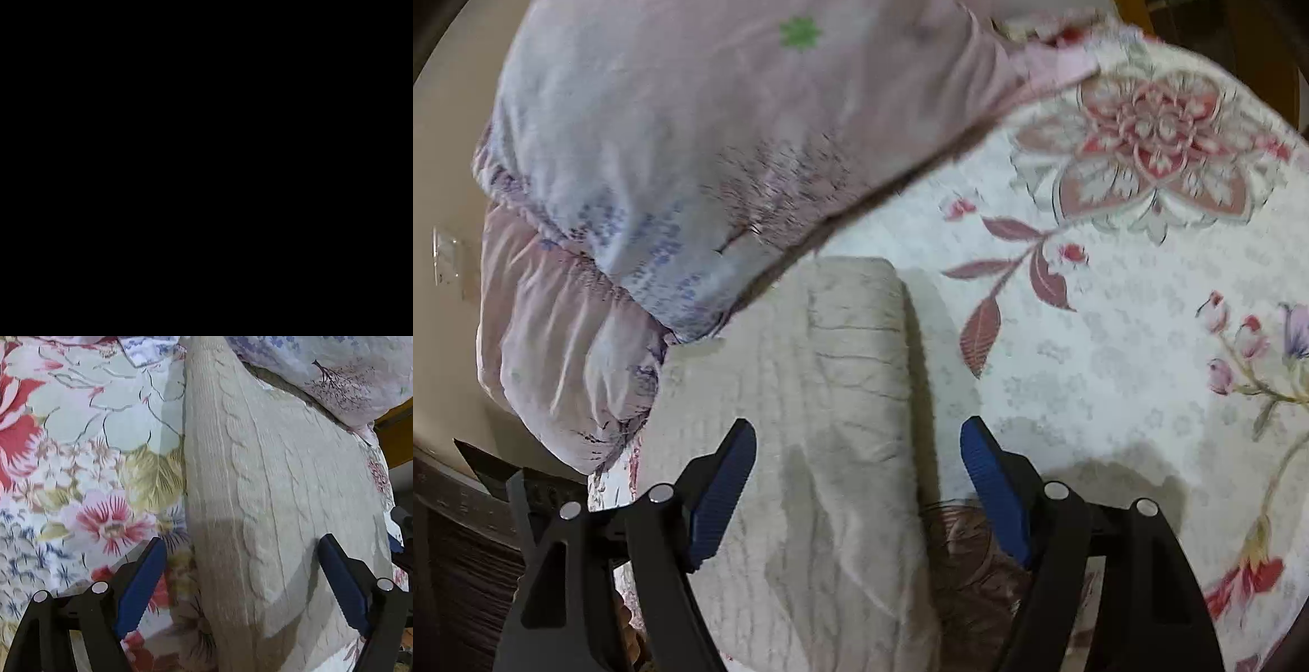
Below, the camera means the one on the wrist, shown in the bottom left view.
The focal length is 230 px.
is the camera less than 10 inches away from the floral bedsheet at <57, 428>
(A) Yes
(B) No
=> A
Does the spot at pixel <142, 403> or the spot at pixel <117, 619> sit farther from the camera?
(A) the spot at pixel <142, 403>
(B) the spot at pixel <117, 619>
=> A
What's the depth to the spot at pixel <247, 423>?
(A) 9.2 inches
(B) 4.8 inches
(C) 17.6 inches
(D) 33.6 inches
=> B
